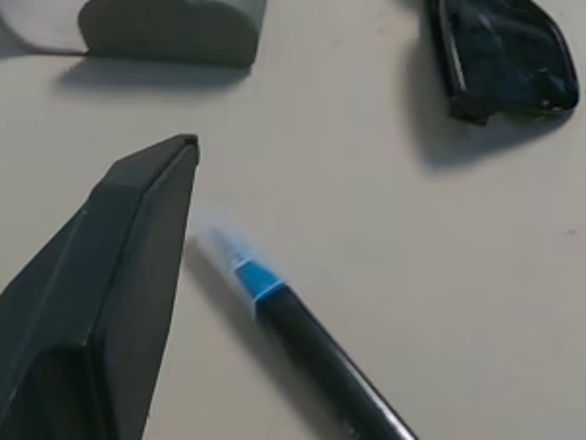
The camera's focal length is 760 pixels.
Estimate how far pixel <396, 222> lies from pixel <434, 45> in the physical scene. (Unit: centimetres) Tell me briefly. About 7.7 centimeters.
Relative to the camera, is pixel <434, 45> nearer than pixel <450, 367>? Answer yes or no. no
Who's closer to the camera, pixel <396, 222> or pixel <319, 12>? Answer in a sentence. Pixel <396, 222> is closer.
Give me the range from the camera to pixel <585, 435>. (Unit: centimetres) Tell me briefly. Around 18.7 centimeters.
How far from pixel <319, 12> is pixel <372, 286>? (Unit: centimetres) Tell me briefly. Looks like 12.2 centimeters.
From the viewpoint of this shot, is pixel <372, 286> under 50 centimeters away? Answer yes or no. yes
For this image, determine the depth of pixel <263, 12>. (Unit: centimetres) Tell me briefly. Estimated at 27.1 centimeters.
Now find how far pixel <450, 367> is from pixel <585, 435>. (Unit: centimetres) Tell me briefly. Close to 3.6 centimeters.
